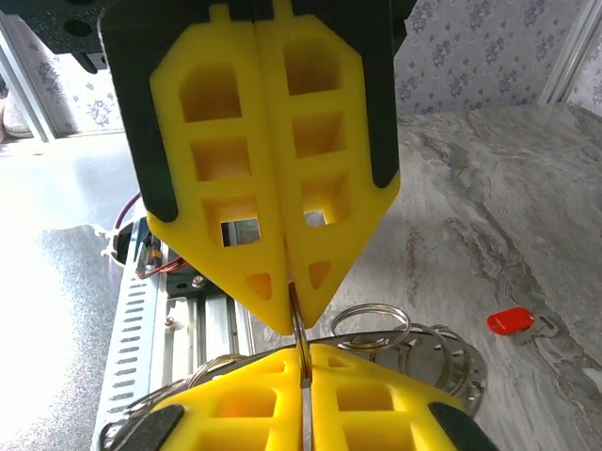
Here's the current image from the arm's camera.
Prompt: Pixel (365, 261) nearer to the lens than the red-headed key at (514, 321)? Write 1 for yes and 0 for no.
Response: 0

